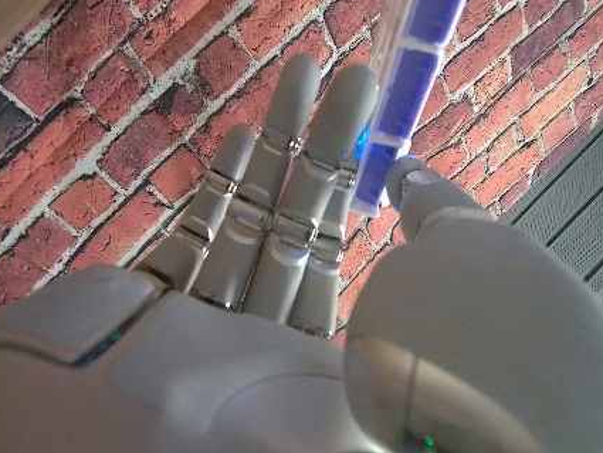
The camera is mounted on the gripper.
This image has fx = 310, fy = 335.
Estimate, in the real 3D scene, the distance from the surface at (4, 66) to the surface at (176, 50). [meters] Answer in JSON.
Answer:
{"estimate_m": 0.215}
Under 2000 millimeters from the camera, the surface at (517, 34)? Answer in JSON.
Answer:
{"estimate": true}
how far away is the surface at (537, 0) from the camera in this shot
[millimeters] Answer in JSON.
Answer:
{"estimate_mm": 650}
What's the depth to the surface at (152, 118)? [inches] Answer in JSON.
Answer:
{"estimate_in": 19.2}
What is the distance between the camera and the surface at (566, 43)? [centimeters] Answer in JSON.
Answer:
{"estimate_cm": 70.7}
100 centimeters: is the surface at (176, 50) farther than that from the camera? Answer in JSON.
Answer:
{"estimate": false}
